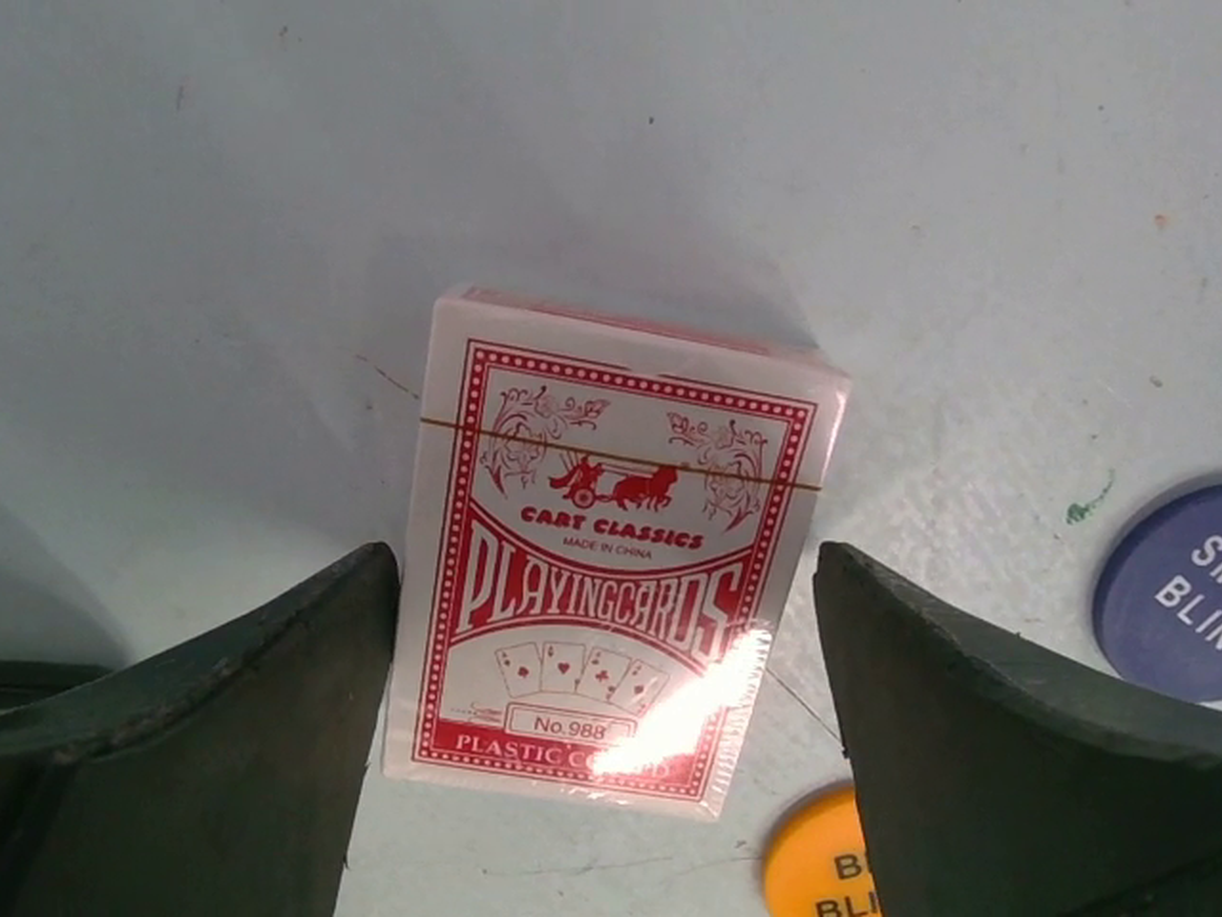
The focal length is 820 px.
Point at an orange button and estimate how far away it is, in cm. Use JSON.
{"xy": [814, 877], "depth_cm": 18.2}
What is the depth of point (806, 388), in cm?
12.7
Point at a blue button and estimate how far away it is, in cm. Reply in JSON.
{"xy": [1219, 597], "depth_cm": 16.0}
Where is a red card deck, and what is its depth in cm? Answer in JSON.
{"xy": [629, 438], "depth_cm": 12.9}
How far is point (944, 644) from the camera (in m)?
0.094
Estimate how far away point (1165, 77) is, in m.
0.129
